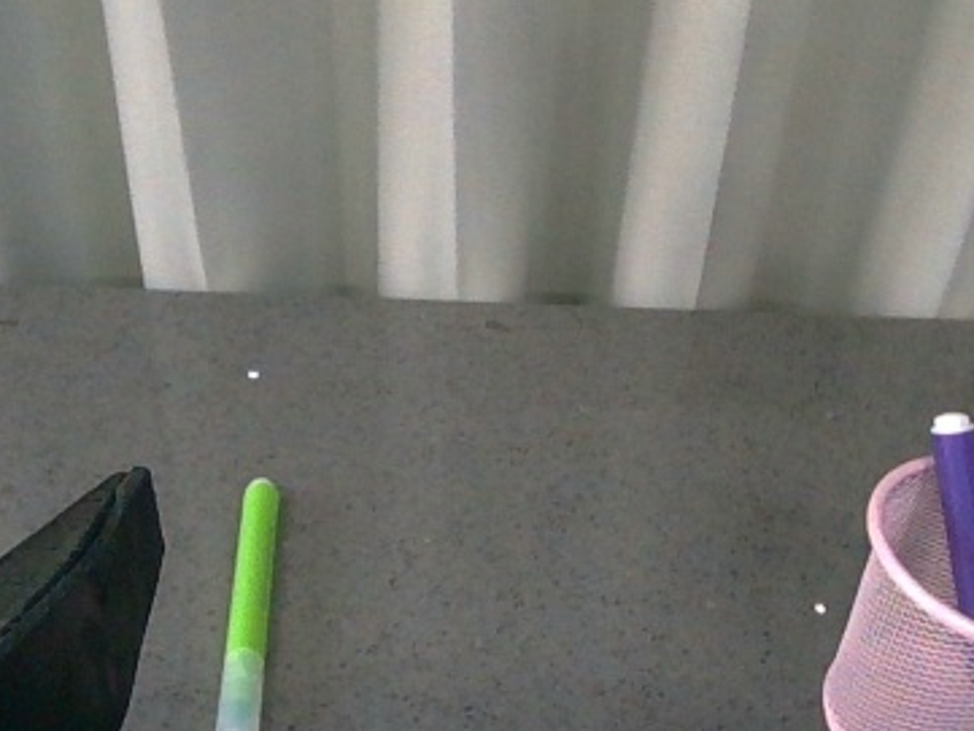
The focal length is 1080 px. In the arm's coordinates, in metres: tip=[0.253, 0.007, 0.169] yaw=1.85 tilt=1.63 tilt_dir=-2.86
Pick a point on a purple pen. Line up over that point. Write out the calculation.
Purple pen: pixel (956, 451)
Going straight down, the gripper lands: below the picture
Gap right in the picture ≈ 0.160 m
Gap up in the picture ≈ 0.230 m
Picture right, in the arm's axes = (cos(yaw), sin(yaw)) = (cos(1.85), sin(1.85)) = (-0.276, 0.961)
Picture up, in the arm's axes = (-sin(yaw), cos(yaw)) = (-0.961, -0.276)
Move = gap right × picture right + gap up × picture up = 0.160 × (-0.276, 0.961) + 0.230 × (-0.961, -0.276) = (-0.265, 0.090) m
Goal = tip + move = (0.253, 0.007) + (-0.265, 0.090) = (-0.012, 0.097) m
Length of the move = √((-0.265)² + 0.090²) = 0.280 m
Already lined up (within 0.02 m)? 0.280 ≥ 0.02, so no
